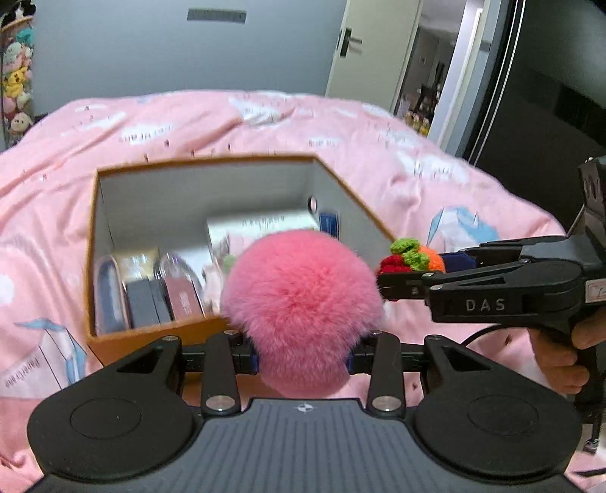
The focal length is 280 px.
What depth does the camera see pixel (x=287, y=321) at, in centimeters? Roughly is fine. 10
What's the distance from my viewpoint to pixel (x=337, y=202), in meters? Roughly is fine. 0.37
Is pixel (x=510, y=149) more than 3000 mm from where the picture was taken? no
